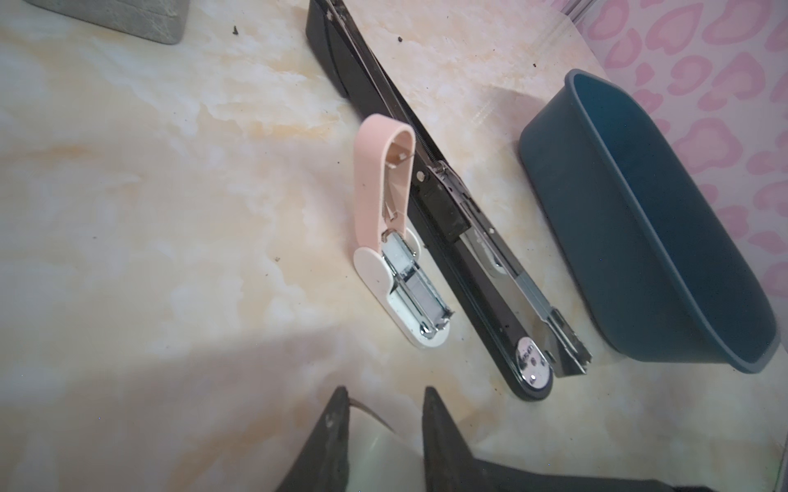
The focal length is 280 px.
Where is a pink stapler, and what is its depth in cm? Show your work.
Pixel: (387, 255)
Edges: (366, 118), (415, 345)
Size in pixels = √((415 − 366)² + (345 − 118)²) = 232 px
Actual size ≈ 10.7 cm
Depth = focal length × actual size ÷ size in pixels = 280 × 10.7 ÷ 232 = 12.9 cm
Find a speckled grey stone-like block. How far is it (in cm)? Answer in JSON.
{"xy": [152, 19], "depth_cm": 14.1}
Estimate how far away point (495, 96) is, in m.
0.30
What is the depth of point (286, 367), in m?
0.12
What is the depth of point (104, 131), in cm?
12.5
